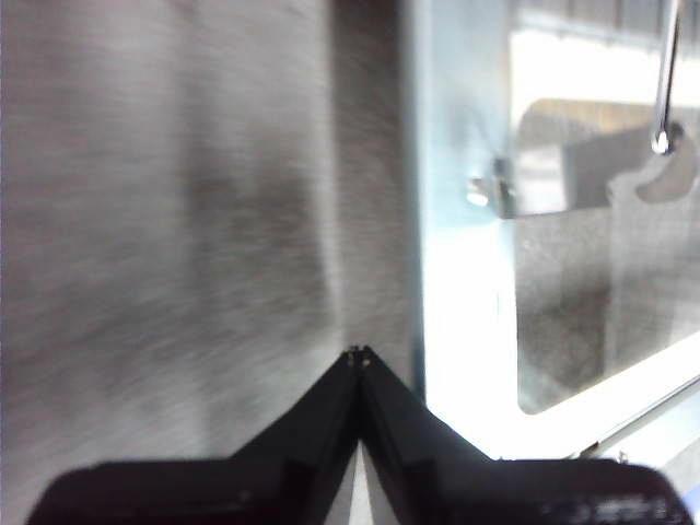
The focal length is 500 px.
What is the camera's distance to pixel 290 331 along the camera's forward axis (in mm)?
144

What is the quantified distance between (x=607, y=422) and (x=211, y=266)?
15.1cm

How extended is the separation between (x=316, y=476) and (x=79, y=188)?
0.083 metres

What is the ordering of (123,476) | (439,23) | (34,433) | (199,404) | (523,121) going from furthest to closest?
(523,121)
(439,23)
(199,404)
(34,433)
(123,476)

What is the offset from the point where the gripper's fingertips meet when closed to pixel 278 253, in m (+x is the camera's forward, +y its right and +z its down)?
(0.016, -0.023, -0.032)

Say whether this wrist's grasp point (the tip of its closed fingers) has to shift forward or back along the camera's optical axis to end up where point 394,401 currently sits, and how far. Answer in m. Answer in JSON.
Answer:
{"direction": "back", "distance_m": 0.026}

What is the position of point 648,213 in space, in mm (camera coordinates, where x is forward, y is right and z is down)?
(243, 141, -24)

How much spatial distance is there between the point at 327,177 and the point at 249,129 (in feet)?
0.086

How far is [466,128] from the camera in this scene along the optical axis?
15.7 centimetres

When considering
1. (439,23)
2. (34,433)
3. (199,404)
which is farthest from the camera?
(439,23)

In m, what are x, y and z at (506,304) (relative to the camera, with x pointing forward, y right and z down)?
(0.168, 0.050, 0.014)

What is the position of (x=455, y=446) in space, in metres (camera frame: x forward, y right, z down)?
(0.082, 0.016, 0.030)

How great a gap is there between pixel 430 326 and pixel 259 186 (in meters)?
0.064

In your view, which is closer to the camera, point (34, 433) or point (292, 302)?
point (34, 433)

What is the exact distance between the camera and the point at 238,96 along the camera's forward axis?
0.422ft

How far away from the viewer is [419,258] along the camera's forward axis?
0.484 feet

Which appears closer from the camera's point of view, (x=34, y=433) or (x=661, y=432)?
(x=34, y=433)

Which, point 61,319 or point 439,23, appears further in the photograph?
point 439,23

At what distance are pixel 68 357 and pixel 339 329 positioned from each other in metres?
0.072

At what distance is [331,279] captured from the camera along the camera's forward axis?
5.91 inches

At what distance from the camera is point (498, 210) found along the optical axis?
163 millimetres

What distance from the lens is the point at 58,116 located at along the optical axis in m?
0.107

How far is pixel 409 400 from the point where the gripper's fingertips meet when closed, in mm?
27

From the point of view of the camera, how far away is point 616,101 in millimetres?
216

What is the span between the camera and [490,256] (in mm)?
160

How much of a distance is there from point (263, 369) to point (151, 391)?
30mm

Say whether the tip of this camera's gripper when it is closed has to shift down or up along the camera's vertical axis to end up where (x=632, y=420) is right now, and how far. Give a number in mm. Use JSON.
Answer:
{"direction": "down", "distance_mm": 29}
